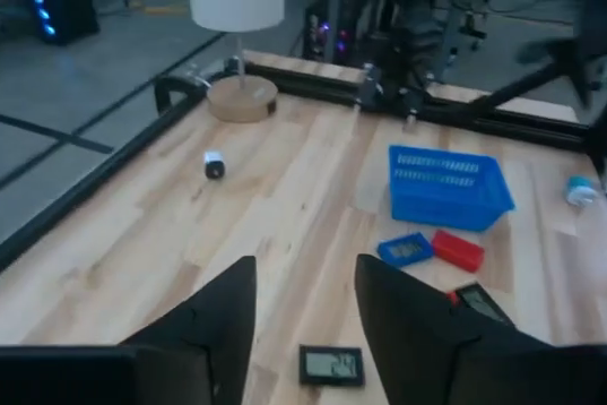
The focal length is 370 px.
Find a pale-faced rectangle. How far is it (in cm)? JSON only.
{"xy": [330, 364], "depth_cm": 35.9}
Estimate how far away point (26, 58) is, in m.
3.181
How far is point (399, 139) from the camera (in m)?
0.674
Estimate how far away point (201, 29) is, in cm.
377.0
